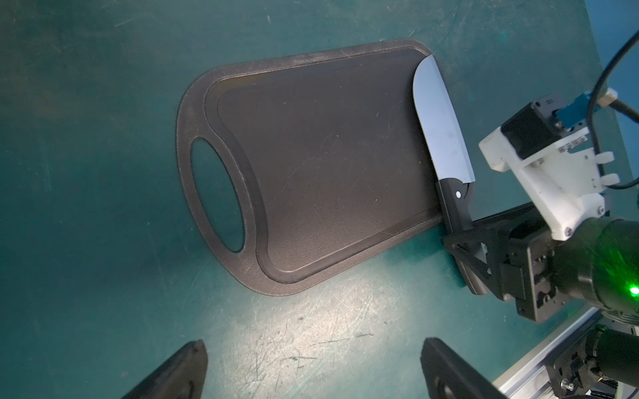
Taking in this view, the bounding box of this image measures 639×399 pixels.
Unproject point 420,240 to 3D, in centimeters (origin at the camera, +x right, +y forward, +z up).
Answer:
(11.8, 25.2, -3.3)

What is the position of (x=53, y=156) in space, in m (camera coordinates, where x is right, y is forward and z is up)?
(-0.191, 0.162, 0.037)

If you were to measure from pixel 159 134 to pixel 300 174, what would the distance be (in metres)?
0.12

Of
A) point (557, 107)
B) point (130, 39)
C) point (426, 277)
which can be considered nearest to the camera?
point (557, 107)

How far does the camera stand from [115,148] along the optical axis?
0.17m

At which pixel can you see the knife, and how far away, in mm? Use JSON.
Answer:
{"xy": [439, 127], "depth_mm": 257}

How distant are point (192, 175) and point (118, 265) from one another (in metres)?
0.08

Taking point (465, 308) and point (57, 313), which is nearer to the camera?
point (57, 313)

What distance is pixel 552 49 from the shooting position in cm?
33.7

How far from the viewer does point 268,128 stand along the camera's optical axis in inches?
8.16

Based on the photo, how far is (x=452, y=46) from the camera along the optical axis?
27.9 cm

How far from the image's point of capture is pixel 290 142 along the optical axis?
0.698 ft

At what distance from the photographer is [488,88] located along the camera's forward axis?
0.29m

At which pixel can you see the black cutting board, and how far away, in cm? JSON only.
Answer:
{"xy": [328, 166], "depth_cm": 22.3}

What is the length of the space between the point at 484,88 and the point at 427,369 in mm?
340

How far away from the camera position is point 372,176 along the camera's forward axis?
23.7 centimetres

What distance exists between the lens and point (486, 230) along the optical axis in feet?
0.66

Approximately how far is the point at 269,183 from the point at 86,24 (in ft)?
0.58

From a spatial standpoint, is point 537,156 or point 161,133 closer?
point 537,156
